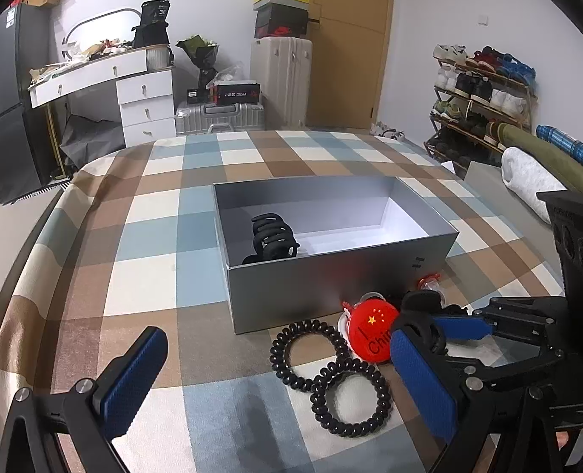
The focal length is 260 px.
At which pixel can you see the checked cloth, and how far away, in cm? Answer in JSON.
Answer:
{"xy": [142, 279], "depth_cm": 19.2}

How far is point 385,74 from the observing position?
1.94m

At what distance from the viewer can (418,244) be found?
16.9cm

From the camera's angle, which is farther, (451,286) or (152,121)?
(152,121)

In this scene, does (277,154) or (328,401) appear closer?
(328,401)

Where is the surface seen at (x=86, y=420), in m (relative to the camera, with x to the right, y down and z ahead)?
(-0.053, 0.047, 0.039)

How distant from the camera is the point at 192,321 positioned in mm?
169

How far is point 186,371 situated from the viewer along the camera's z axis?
0.14 metres

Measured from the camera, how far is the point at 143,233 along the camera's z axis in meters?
0.24

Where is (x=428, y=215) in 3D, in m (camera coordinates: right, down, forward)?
(0.124, -0.021, 0.215)

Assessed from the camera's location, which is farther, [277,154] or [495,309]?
[277,154]

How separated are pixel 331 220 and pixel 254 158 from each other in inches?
8.12

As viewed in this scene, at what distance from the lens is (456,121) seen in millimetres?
1255

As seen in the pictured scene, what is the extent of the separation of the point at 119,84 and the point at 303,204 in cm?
152.3

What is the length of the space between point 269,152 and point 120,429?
434 millimetres

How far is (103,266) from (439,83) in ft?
5.81

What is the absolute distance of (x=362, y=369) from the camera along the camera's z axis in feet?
0.47

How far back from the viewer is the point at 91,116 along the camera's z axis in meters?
1.38
